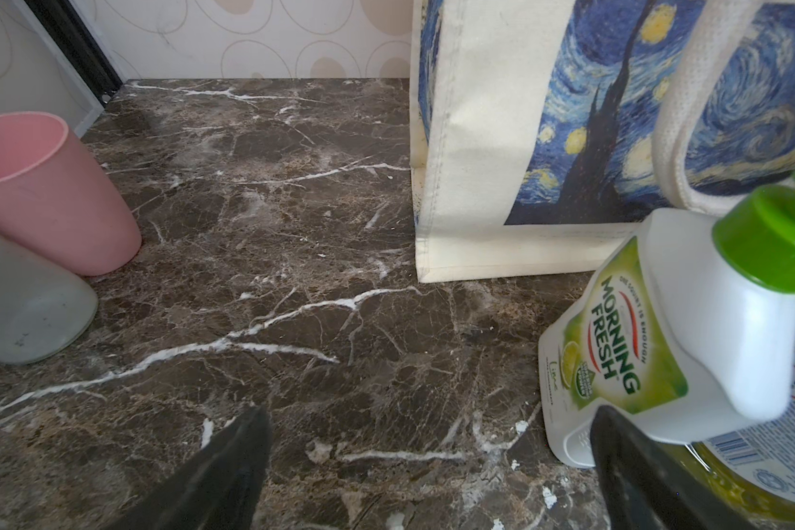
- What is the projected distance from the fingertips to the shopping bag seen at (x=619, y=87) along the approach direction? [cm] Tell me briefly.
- Roughly 13.0 cm.
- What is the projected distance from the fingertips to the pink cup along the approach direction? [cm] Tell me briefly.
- Roughly 14.1 cm.
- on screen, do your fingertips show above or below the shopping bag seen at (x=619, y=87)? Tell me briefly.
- The fingertips appear below the shopping bag seen at (x=619, y=87) in the photo.
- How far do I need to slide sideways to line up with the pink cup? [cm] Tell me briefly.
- 26.2 cm left, roughly.
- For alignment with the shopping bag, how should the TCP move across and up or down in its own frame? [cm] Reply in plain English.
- Needs 10.4 cm right and 8.0 cm up to point at the shopping bag.
